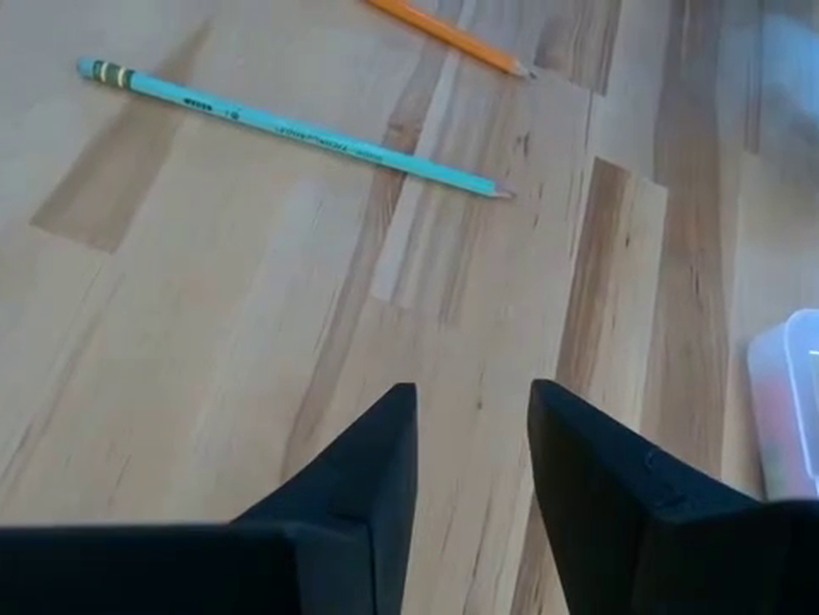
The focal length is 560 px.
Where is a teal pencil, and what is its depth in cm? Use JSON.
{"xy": [103, 70], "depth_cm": 21.6}
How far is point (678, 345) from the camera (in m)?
0.258
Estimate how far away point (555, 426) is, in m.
0.084
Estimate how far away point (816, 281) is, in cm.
29.5
